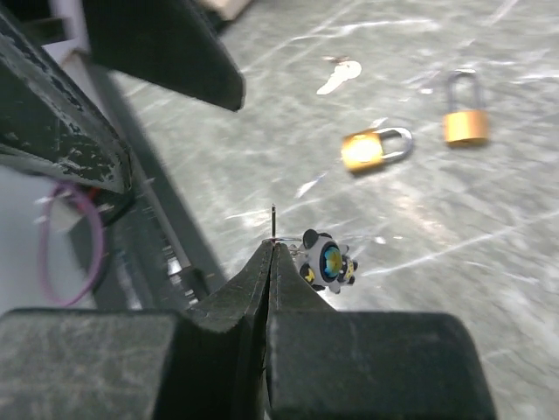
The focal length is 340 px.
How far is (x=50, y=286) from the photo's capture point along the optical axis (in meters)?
0.446

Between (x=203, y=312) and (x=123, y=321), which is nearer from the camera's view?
(x=123, y=321)

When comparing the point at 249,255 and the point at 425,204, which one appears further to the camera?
the point at 249,255

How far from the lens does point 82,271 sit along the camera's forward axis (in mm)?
428

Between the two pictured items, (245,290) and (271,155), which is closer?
(245,290)

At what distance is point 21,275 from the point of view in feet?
1.582

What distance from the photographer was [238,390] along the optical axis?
0.061 metres

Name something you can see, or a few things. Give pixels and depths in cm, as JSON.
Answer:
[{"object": "loose key", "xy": [341, 76], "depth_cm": 35.4}, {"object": "charm", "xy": [328, 261], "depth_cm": 17.9}]

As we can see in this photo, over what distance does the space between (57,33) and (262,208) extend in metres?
0.228

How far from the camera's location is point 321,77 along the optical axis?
0.364 m

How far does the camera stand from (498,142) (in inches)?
10.61

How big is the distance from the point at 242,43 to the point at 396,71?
210 millimetres

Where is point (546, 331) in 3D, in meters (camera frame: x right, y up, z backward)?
(0.170, -0.080, -0.222)

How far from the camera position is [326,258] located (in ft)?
0.582

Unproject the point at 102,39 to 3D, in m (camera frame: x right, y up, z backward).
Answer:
(-0.076, 0.070, -0.140)

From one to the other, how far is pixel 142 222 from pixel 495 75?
1.285 feet

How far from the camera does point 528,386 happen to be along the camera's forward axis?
217 millimetres

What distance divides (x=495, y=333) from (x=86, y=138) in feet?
0.866
